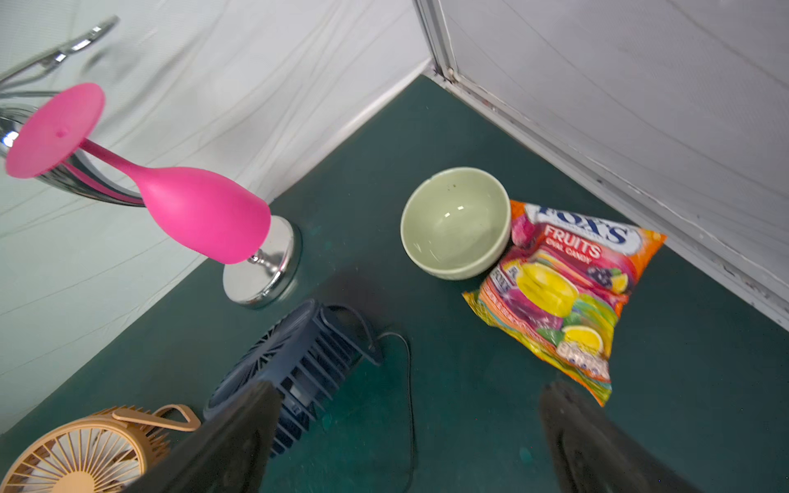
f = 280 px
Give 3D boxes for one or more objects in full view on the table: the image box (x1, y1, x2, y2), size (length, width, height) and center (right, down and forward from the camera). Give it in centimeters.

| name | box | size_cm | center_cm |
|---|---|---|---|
| light green bowl | [400, 168, 511, 280] | [11.8, 11.4, 6.8] | [7.5, -1.6, 31.3] |

